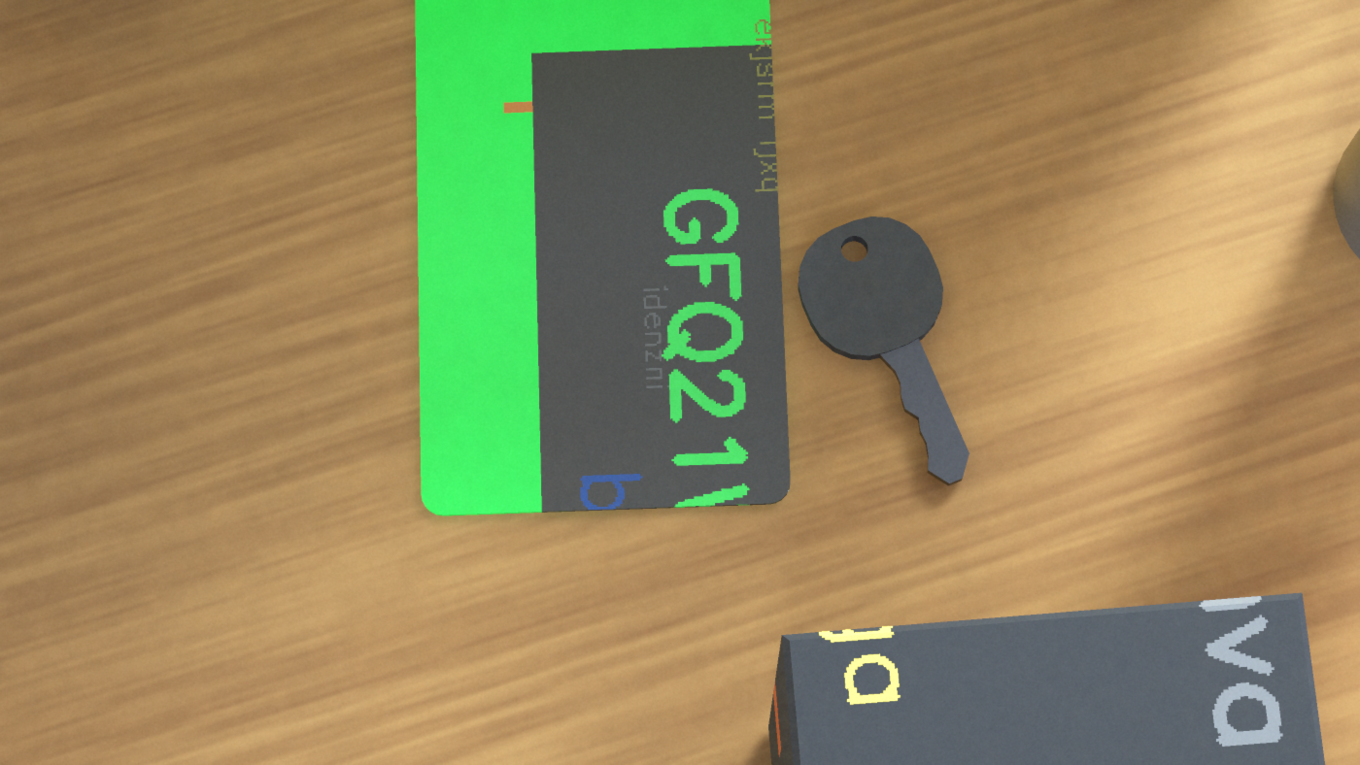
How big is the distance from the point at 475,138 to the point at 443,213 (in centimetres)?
1.3

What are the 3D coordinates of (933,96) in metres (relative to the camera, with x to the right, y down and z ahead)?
(0.038, -0.043, 0.427)

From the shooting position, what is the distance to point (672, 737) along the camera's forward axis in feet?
1.327

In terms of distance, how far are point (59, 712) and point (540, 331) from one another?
0.089 metres

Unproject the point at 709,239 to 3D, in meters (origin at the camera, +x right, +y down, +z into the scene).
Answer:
(0.004, -0.021, 0.421)

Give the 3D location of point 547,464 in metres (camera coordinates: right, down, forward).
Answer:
(-0.019, 0.012, 0.413)

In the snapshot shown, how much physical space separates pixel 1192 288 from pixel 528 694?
0.115 m

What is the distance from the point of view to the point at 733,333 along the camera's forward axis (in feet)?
1.371

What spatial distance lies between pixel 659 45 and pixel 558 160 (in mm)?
24

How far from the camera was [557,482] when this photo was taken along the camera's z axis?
1.354 feet

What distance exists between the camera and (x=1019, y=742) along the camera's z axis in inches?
12.38

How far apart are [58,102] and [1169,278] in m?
0.169

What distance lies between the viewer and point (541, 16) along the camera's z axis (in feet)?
1.410

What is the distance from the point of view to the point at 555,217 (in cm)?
42.2

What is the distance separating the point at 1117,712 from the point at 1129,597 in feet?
0.312

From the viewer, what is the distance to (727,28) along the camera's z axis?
0.429 meters

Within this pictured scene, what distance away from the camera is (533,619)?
409mm

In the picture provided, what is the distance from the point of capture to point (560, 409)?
1.363ft
